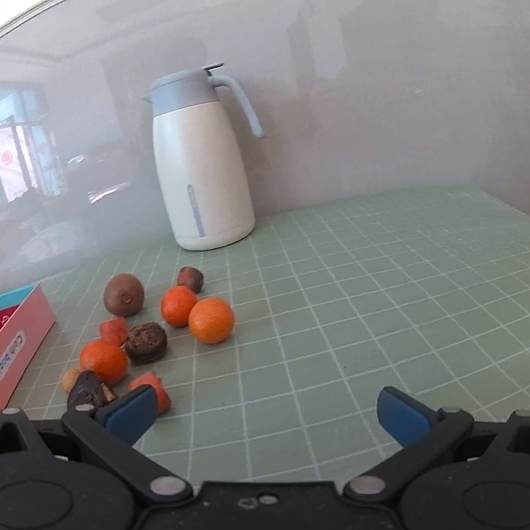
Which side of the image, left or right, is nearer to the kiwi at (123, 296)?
left
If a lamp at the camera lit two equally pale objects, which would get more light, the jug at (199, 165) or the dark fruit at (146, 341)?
the dark fruit
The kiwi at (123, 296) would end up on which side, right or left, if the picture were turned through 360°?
left
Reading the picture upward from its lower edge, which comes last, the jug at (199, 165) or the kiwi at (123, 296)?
the jug
